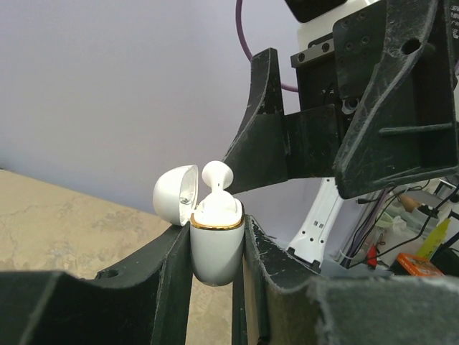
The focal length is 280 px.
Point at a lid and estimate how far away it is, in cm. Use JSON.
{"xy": [176, 188], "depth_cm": 10.9}
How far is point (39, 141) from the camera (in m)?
0.727
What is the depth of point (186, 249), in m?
0.105
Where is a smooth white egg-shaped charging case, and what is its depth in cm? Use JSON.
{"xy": [217, 224], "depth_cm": 10.7}
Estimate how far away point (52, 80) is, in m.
0.670
